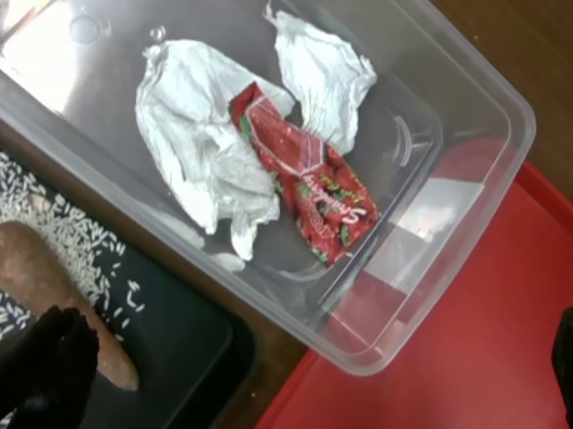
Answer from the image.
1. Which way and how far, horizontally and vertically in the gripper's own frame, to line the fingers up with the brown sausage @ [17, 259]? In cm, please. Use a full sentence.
The in-plane displacement from the gripper axis to the brown sausage @ [17, 259] amounts to 17.1 cm to the left and 9.3 cm down.
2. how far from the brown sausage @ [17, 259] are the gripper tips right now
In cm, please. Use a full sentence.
The brown sausage @ [17, 259] lies roughly 24.2 cm from the fingertips.
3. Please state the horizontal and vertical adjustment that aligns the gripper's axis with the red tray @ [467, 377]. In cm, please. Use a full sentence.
To center the red tray @ [467, 377] on the tool axis, the gripper moves 11.3 cm to the right and 24.6 cm down.
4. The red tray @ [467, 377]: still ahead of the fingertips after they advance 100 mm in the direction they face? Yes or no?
yes
